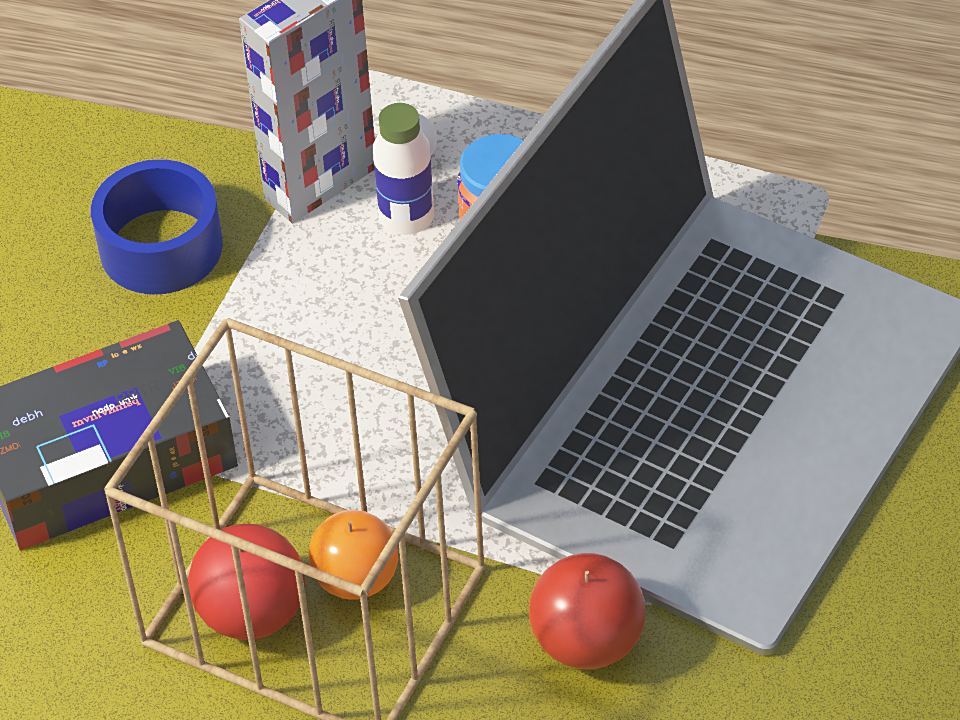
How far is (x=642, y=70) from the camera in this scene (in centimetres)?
190.4

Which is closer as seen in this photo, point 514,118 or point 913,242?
point 514,118

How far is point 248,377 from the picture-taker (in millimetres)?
1961

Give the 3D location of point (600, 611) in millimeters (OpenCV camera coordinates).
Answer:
(79, 164, 1745)

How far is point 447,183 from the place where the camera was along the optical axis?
6.810 ft

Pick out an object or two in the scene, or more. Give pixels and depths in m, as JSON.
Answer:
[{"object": "box", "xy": [308, 99], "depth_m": 1.974}]

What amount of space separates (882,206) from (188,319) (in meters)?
1.179

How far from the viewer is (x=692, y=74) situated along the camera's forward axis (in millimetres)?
3100

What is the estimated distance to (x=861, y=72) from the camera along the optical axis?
3093 millimetres

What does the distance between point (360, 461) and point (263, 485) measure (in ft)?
0.358

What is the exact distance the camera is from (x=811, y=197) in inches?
80.88

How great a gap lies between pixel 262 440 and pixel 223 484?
4.6 cm

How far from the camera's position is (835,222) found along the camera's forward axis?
2950 millimetres

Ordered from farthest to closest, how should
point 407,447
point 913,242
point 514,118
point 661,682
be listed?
1. point 913,242
2. point 514,118
3. point 407,447
4. point 661,682

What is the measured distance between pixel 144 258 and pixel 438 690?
41.7 cm

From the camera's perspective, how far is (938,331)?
1952 mm

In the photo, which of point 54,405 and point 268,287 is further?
point 268,287

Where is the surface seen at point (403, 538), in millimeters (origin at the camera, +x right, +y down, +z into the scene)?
(-47, 111, 1658)
